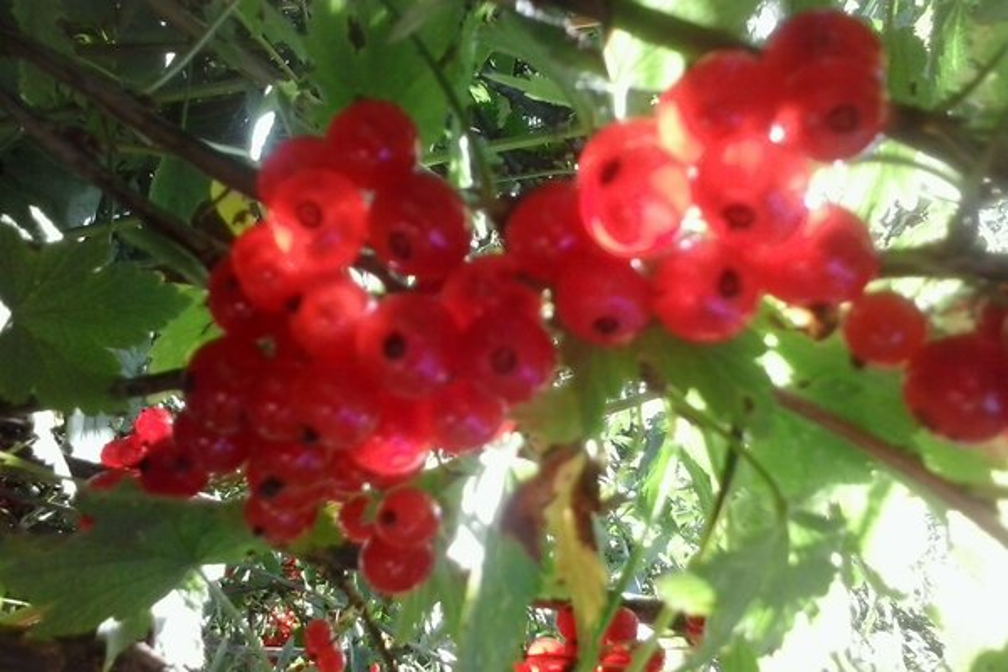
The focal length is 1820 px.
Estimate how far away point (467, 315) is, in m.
0.15
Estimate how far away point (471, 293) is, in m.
0.15
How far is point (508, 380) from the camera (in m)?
0.15
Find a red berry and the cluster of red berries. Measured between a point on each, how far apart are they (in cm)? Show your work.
Red berry: pixel (630, 190), depth: about 14.4 cm
Cluster of red berries: pixel (729, 189), depth: about 14.6 cm
Offset in the image plane: about 0.8 cm
Depth offset = 14.6 - 14.4 = 0.2 cm
Straight-line distance = sqrt(offset in the image plane^2 + depth offset^2) = sqrt(0.8^2 + 0.2^2) = 0.8 cm
